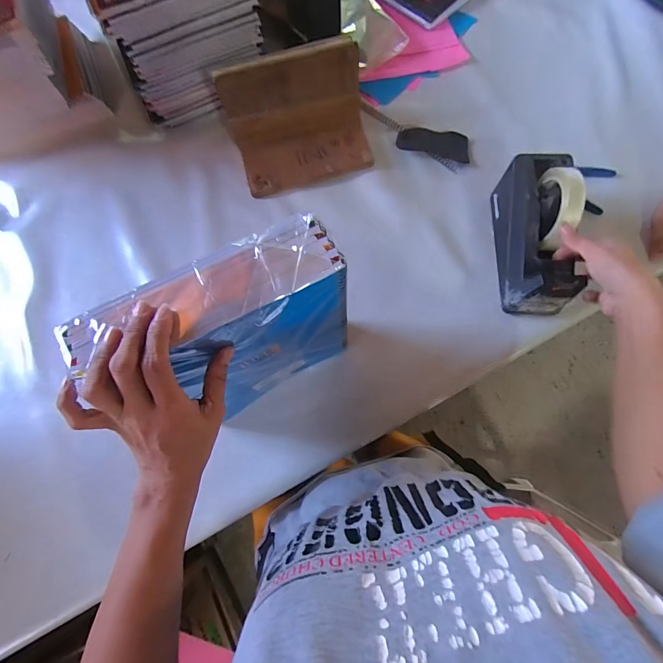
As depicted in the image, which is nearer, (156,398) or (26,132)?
(156,398)

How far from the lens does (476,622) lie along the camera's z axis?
18.2cm

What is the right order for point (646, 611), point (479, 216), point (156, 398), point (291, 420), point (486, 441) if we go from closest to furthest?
point (646, 611) < point (156, 398) < point (291, 420) < point (479, 216) < point (486, 441)

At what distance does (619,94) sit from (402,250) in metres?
0.476

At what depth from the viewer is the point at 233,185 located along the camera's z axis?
0.564 metres

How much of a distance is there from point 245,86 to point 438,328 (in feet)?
1.431

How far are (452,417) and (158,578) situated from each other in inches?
43.46

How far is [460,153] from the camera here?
0.566 meters

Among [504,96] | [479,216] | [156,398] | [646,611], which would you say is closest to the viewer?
[646,611]

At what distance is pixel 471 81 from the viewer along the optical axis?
60.3 centimetres

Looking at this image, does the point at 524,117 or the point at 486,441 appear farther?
the point at 486,441

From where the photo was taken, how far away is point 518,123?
58.5cm

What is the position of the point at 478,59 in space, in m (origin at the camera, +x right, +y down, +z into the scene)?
(0.259, -0.478, 0.611)

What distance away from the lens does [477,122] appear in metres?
0.589

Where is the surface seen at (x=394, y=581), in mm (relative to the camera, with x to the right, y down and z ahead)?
(39, 155, 215)

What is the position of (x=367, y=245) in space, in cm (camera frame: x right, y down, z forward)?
(5.5, -13.1, 52.8)

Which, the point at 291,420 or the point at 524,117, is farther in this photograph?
the point at 524,117

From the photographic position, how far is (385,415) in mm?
492

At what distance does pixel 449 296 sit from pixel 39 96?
69.0cm

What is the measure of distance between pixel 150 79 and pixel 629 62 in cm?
81.0

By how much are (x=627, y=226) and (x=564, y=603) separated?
1.871ft

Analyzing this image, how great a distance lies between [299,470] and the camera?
0.479 meters

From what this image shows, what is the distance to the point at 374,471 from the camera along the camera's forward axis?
15.99 inches
